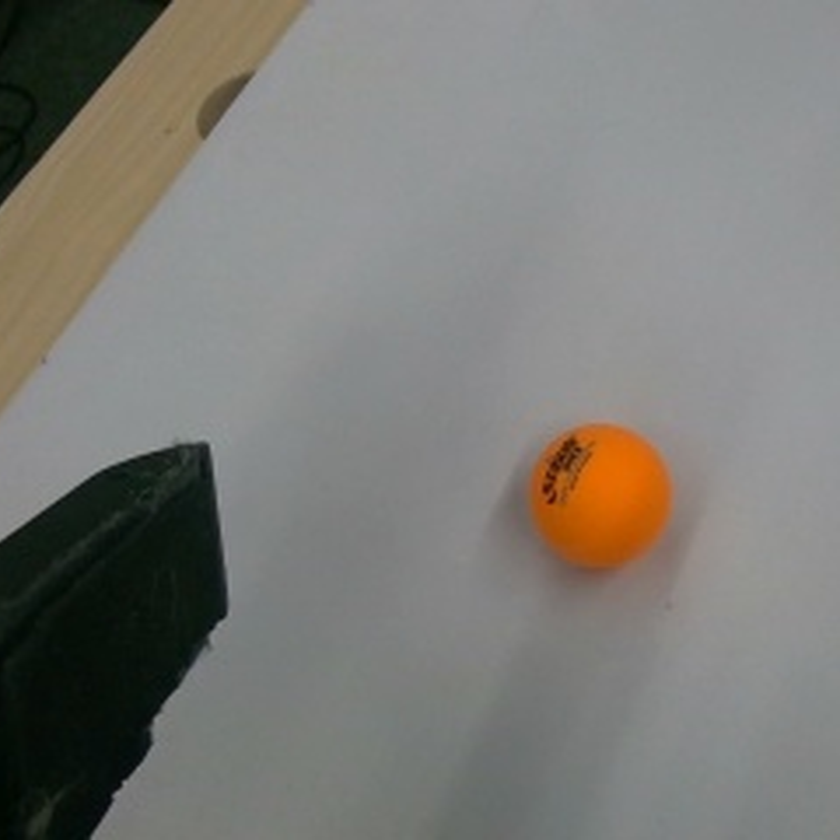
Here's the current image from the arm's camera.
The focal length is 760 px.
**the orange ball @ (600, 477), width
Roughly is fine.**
Best guess: 4 centimetres.

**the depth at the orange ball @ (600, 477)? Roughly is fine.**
The depth is 20 centimetres.

